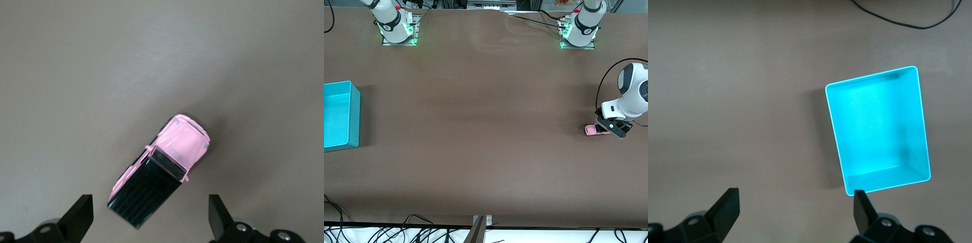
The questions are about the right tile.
### Range to the turquoise bin located at (878,133)? A rough figure will do.
Estimated at 620 millimeters.

### Measure the turquoise bin located at (878,133) to pixel (956,13), straight line. A rough figure will do.
409 millimeters

### Which one is closer to the lens, pixel (956,13) or pixel (711,215), in this image?
pixel (711,215)

### From this vantage point, how far off is pixel (781,175)? A rough figure will do.
It's about 652 millimeters away.

### Range to pixel (912,14)? A rough figure will do.
Roughly 563 millimeters.

### Estimate the camera's range to pixel (960,32). A rough figure will do.
569 millimeters.

### Quick check: how far is pixel (711,215) from pixel (781,175)? A rough figure will do.
approx 553 millimeters

